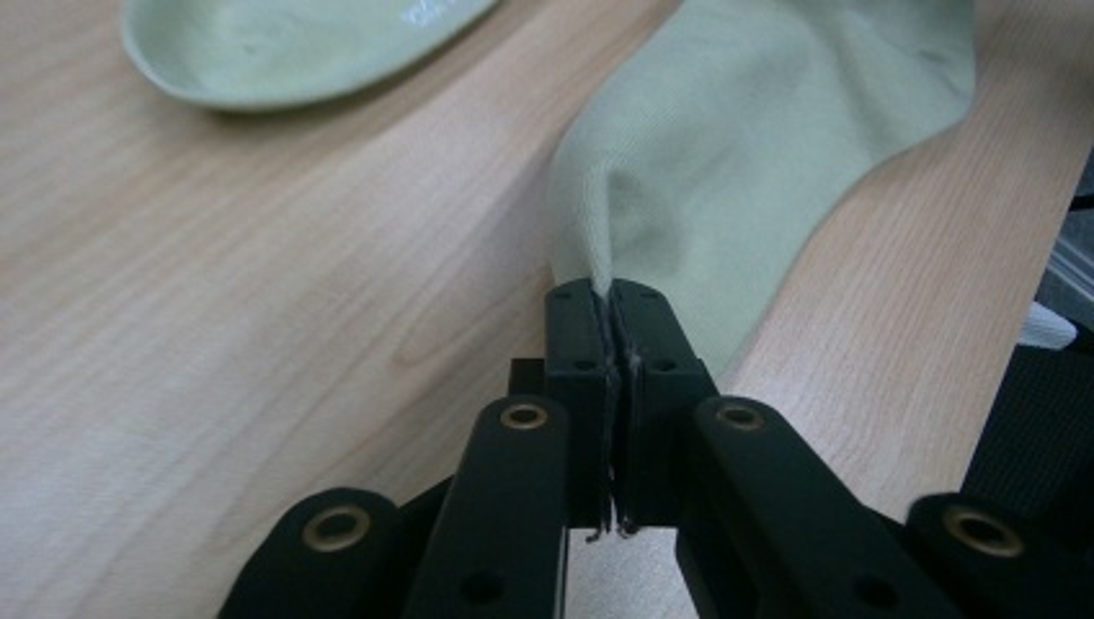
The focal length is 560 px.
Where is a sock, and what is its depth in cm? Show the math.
Pixel: (772, 94)
Opposite edges: (653, 38), (831, 203)
Size in pixels = sqrt((831 - 653)^2 + (203 - 38)^2) = 243 px
Actual size ≈ 7.3 cm
Distance from the camera = focal length * actual size / size in pixels = 560 * 7.3 / 243 = 16.8 cm
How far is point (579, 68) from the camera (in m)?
0.177
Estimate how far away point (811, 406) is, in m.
0.143
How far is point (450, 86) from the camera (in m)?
0.165
